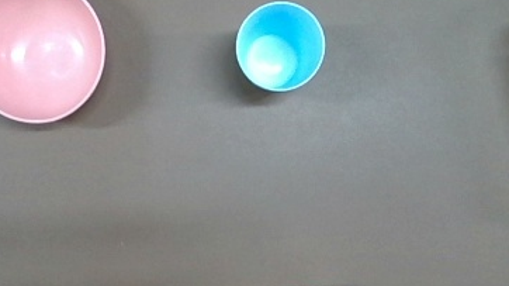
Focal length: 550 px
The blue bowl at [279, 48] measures 82 millimetres across.
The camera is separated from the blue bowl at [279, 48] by 542 millimetres.
